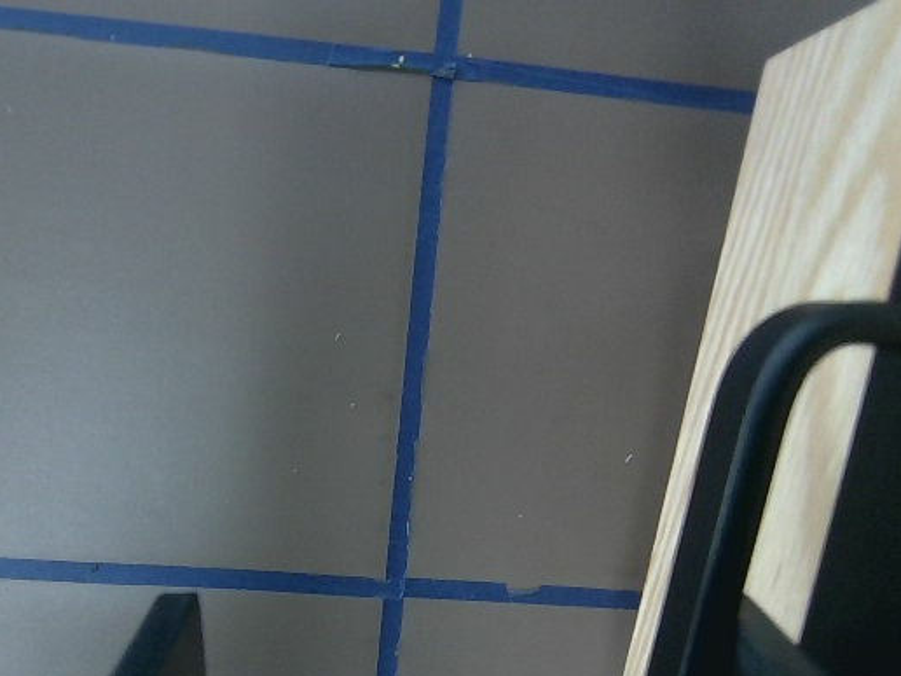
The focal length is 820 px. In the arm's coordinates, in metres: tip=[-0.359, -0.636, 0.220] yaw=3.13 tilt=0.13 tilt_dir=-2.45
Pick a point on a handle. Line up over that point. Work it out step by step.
Handle: at (715, 526)
Going straight down, the gripper lands at: (377, 442)
Gap right in the picture: about 0.036 m
Gap up in the picture: about 0.025 m (as if seen from straight overhead; perspective puts the point's pixel below the landing spot)
Picture right, in the arm's axes = (cos(yaw), sin(yaw)) = (cos(3.13), sin(3.13)) = (-1.000, 0.012)
Picture up, in the arm's axes = (-sin(yaw), cos(yaw)) = (-0.012, -1.000)
Move = gap right * picture right + gap up * picture up = 0.036 * (-1.000, 0.012) + 0.025 * (-0.012, -1.000) = (-0.036, -0.025) m
Target = tip + move = (-0.359, -0.636) + (-0.036, -0.025) = (-0.395, -0.661) m
Distance to move = sqrt((-0.036)^2 + (-0.025)^2) = 0.044 m
Lined up before the move (within 0.02 m)? 0.044 >= 0.02, so no
